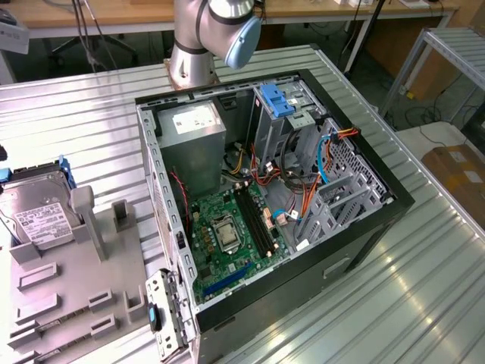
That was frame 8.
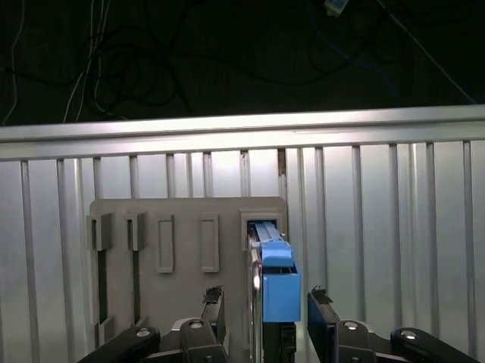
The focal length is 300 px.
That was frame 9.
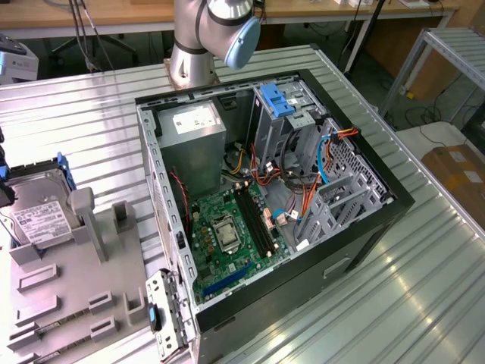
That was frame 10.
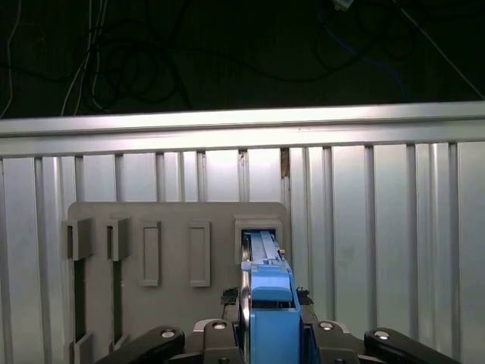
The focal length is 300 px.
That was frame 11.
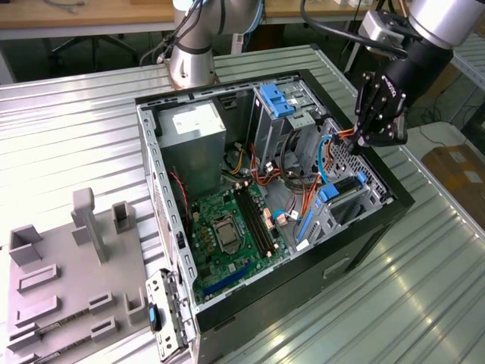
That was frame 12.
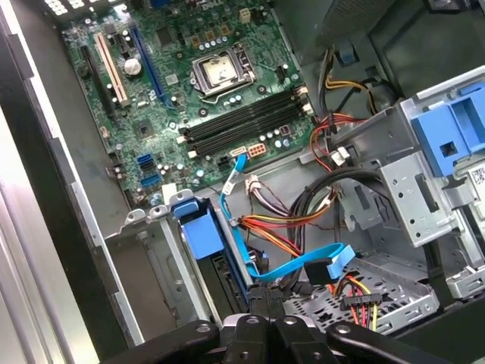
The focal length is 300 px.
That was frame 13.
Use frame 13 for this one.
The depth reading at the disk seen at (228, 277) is 21.0 cm.
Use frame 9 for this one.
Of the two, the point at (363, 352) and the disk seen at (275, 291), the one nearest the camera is the point at (363, 352).
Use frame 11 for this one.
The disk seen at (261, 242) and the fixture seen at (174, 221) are 10.5 cm apart.
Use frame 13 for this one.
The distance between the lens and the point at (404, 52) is 33.3 cm.
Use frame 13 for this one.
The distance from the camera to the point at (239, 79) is 35.5 cm.
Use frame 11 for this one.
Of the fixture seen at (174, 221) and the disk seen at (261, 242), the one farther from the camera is the fixture.
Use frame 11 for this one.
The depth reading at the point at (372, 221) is 28.7 cm.
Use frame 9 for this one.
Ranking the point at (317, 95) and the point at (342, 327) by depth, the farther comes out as the point at (317, 95).
